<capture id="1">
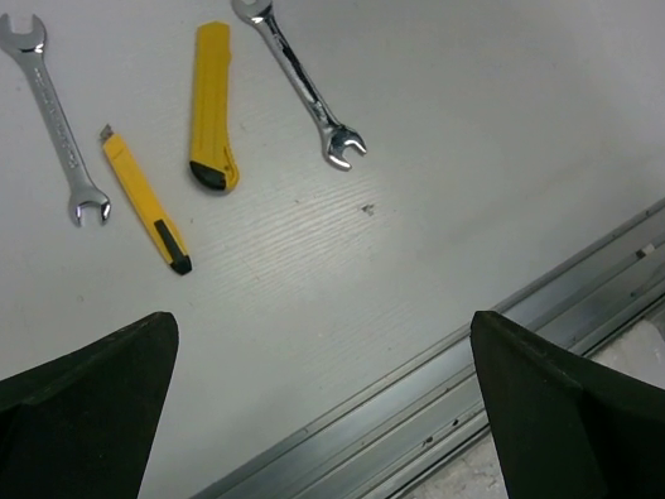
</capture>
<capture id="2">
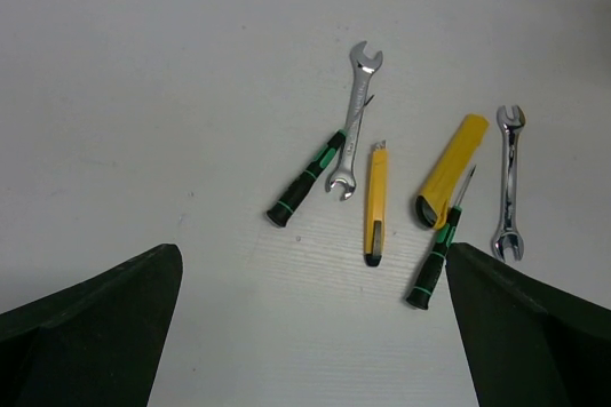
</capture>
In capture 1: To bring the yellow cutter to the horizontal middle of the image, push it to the right.
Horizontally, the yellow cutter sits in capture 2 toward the right.
